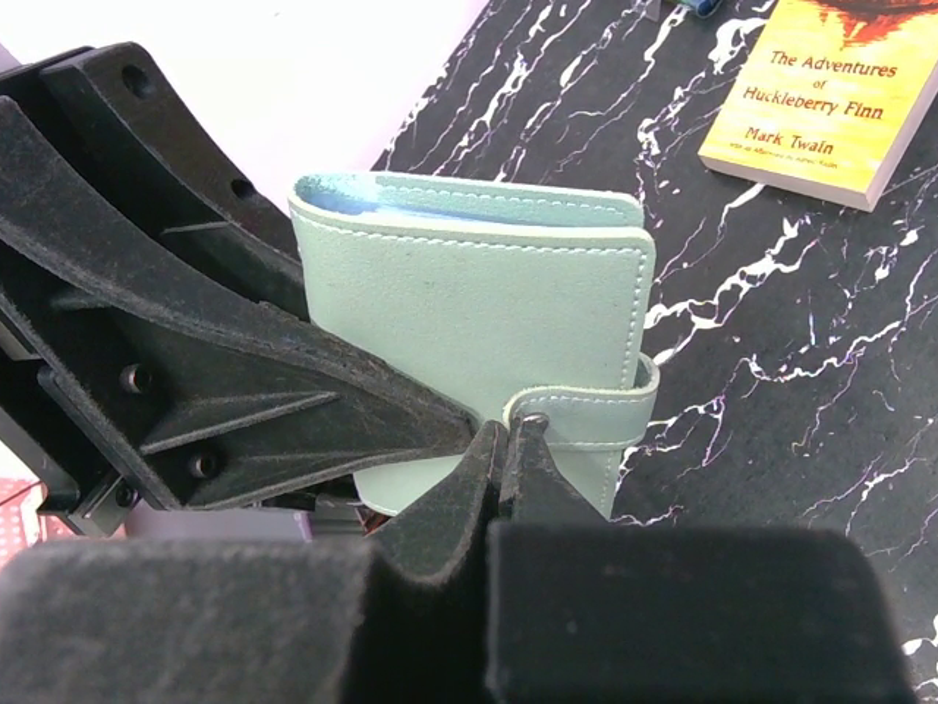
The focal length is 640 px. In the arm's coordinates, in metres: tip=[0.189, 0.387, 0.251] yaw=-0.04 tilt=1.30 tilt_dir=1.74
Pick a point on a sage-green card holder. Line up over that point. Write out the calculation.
Sage-green card holder: pixel (478, 279)
Going straight down, the gripper lands at: (788, 518)
Gap right in the picture ~ 0.014 m (measured parallel to the ground, though from here the point appears left of the landing spot)
Gap up in the picture ~ 0.025 m
Picture right, in the arm's axes = (cos(yaw), sin(yaw)) = (cos(-0.04), sin(-0.04)) = (0.999, -0.040)
Picture up, in the arm's axes = (-sin(yaw), cos(yaw)) = (0.040, 0.999)
Move = gap right * picture right + gap up * picture up = 0.014 * (0.999, -0.040) + 0.025 * (0.040, 0.999) = (0.015, 0.024) m
Goal = tip + move = (0.189, 0.387) + (0.015, 0.024) = (0.204, 0.411) m
Length of the move = sqrt(0.015**2 + 0.024**2) = 0.028 m
Lined up before moving (within 0.02 m)? 0.028 >= 0.02, so no
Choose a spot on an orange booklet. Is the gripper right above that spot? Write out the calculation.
Orange booklet: pixel (853, 57)
Going straight down, the gripper lands at: (788, 518)
Gap right in the picture ~ 0.077 m
Gap up in the picture ~ 0.238 m
Picture right, in the arm's axes = (cos(yaw), sin(yaw)) = (cos(-0.04), sin(-0.04)) = (0.999, -0.040)
Picture up, in the arm's axes = (-sin(yaw), cos(yaw)) = (0.040, 0.999)
Move = gap right * picture right + gap up * picture up = 0.077 * (0.999, -0.040) + 0.238 * (0.040, 0.999) = (0.086, 0.235) m
Goal = tip + move = (0.189, 0.387) + (0.086, 0.235) = (0.275, 0.622) m
Length of the move = sqrt(0.086**2 + 0.235**2) = 0.250 m
Lined up (within 0.02 m)? 0.250 >= 0.02, so no
